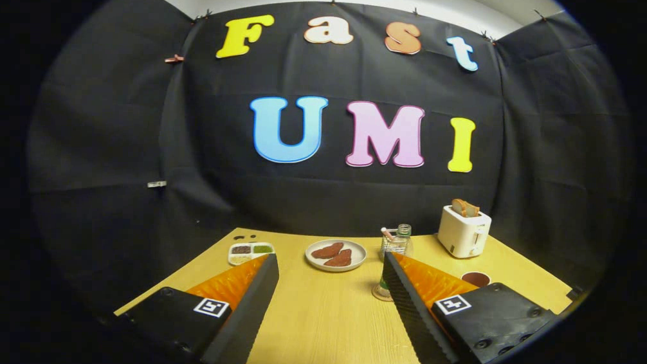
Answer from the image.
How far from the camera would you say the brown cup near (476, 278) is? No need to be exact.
Roughly 13 inches from the viewpoint.

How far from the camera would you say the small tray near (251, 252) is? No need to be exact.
Roughly 25 inches from the viewpoint.

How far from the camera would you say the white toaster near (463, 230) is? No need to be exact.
Roughly 22 inches from the viewpoint.

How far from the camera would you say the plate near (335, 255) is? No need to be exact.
Roughly 26 inches from the viewpoint.

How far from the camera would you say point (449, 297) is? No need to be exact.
Roughly 3 inches from the viewpoint.

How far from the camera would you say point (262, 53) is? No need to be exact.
Roughly 30 inches from the viewpoint.

